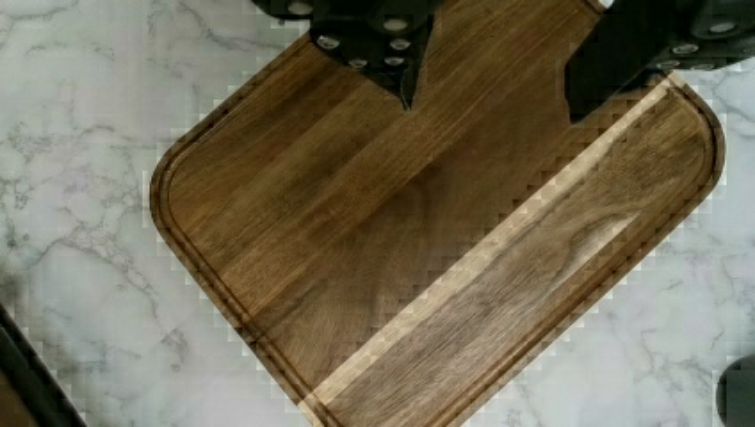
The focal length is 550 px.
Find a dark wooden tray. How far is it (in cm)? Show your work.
Pixel: (399, 242)
Endpoints: (340, 68), (561, 326)
Apparent size = √((561 - 340)² + (326 - 68)²) = 340 px
Actual size ≈ 26.7 cm
Distance = focal length × actual size / apparent size = 550 × 26.7 / 340 = 43.2 cm
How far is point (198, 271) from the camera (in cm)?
43.0
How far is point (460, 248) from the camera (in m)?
0.42
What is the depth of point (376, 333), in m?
0.41
